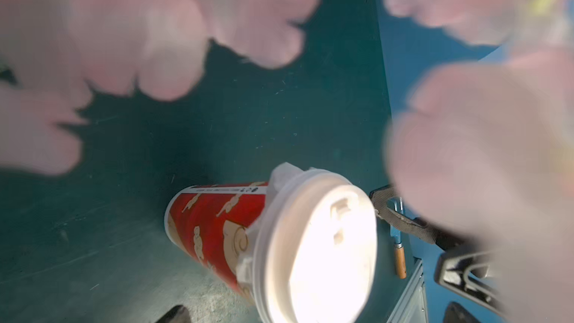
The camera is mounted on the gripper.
Would the white plastic lid at (315, 235) remain out ahead of the end effector after it moves 7 centimetres forward?
[A] No [B] Yes
-> [A]
